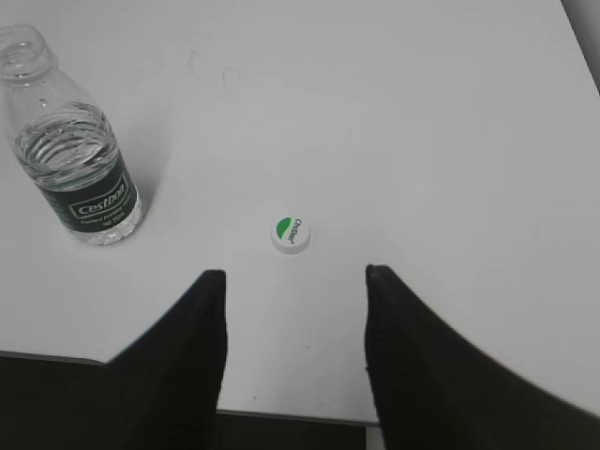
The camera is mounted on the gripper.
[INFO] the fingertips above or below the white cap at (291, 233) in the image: below
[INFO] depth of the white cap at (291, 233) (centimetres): 36.1
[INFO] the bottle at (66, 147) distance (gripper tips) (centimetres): 22.7
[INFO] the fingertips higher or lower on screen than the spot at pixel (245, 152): lower
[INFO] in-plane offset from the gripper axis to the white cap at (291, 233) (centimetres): 0.1 to the left, then 9.5 down
